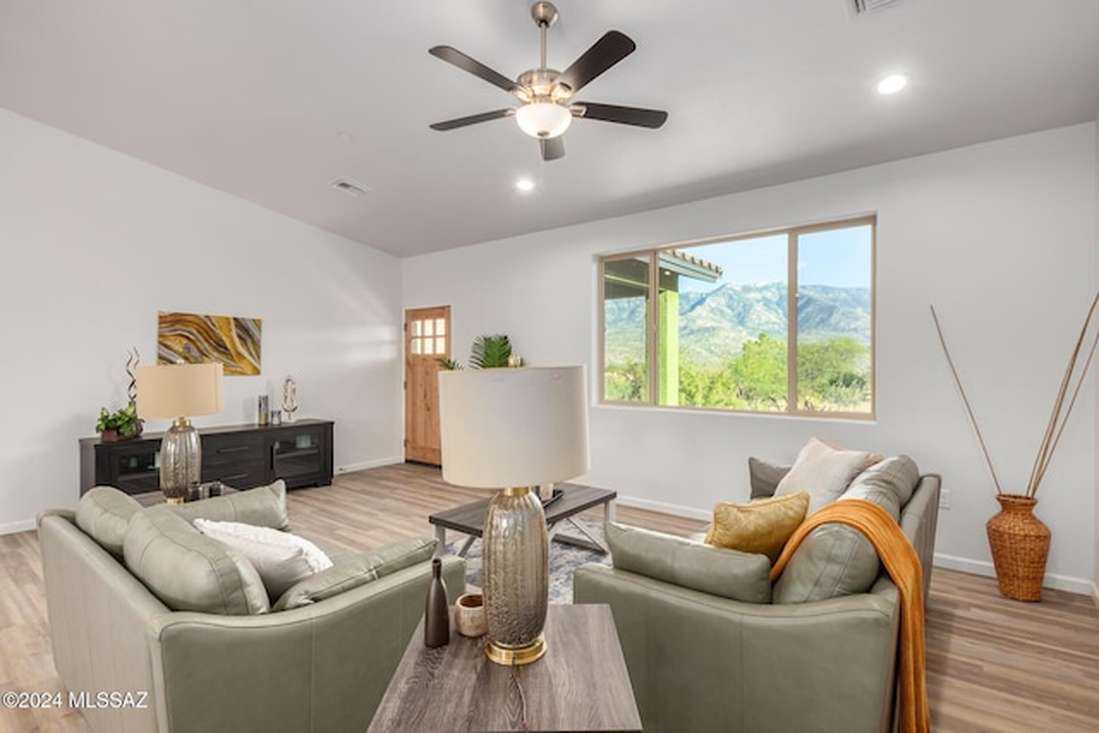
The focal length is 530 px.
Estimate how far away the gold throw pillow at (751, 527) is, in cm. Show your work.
Edge pixels: (710, 522), (802, 522)
Actual size ≈ 31.1 cm
Size in the image = 802 - 710 = 92 px
Distance from the camera = focal length × actual size / size in the image = 530 × 31.1 / 92 = 179.2 cm
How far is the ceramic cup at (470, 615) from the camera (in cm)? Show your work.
Edge pixels: (470, 593), (470, 637)
Actual size ≈ 11.5 cm
Size in the image = 637 - 593 = 44 px
Distance from the camera = focal length × actual size / size in the image = 530 × 11.5 / 44 = 138.5 cm
